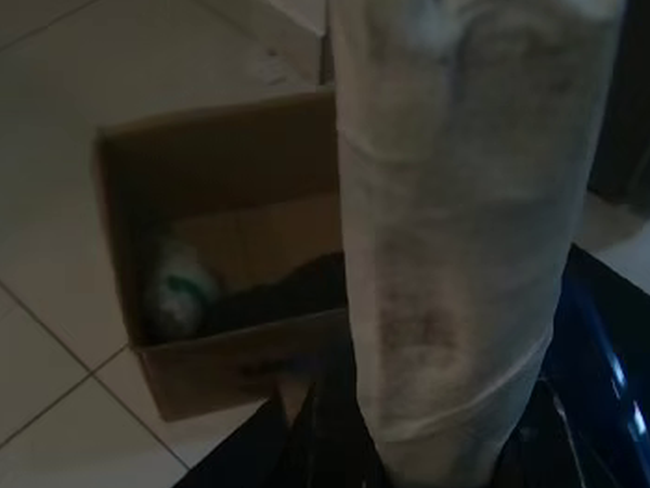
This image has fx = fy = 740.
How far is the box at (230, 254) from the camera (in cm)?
79.3
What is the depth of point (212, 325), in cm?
80.1
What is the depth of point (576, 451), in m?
0.075
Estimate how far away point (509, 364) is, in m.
0.066
